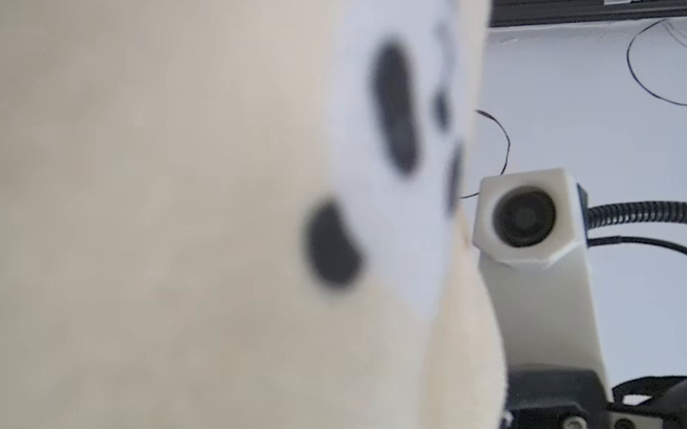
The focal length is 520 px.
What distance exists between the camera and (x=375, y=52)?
57 millimetres

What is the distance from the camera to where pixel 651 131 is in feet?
2.46

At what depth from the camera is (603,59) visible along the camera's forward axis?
31.06 inches

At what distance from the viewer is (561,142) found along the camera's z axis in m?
0.75

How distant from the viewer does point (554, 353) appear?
0.662ft

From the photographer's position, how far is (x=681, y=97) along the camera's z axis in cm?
76.6

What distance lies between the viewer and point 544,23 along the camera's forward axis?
0.79 metres

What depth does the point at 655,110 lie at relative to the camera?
2.495ft
